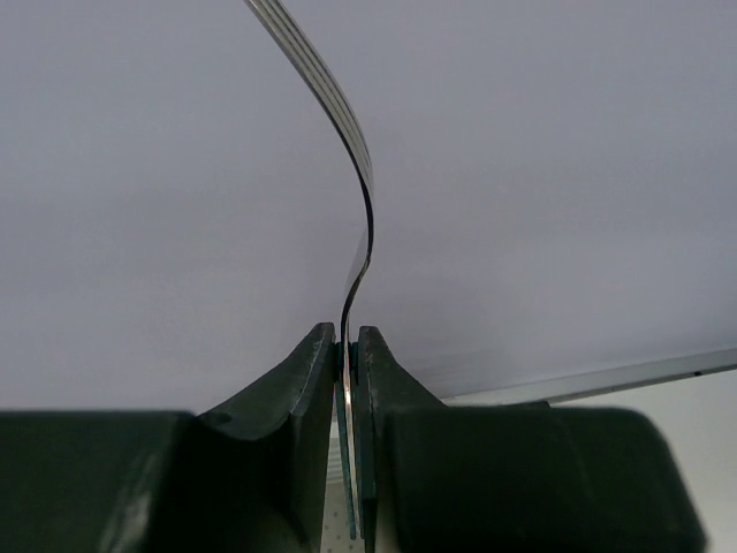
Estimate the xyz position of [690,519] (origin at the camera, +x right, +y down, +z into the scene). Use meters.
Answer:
(0.022, 0.016, 0.030)

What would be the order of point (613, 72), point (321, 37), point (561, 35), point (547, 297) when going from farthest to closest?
point (547, 297), point (613, 72), point (561, 35), point (321, 37)

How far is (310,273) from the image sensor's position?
12.34 inches

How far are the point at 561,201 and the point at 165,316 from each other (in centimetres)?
28.9

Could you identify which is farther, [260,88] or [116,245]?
[116,245]

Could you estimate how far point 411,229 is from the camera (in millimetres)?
306

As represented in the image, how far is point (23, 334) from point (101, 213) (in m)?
0.118

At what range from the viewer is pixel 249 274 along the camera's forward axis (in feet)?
0.987

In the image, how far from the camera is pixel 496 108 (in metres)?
0.253

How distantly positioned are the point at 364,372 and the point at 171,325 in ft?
0.837

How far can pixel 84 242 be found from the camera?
9.94 inches

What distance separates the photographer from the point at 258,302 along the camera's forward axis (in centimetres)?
32.4

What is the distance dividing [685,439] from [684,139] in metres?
0.337

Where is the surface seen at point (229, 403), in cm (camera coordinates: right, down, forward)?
(-2.5, 2.2, 8.3)

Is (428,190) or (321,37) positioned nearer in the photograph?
(321,37)

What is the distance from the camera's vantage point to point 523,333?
43.9 cm

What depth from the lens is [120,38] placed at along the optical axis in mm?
187

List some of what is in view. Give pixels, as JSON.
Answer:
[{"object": "fork", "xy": [371, 221]}]
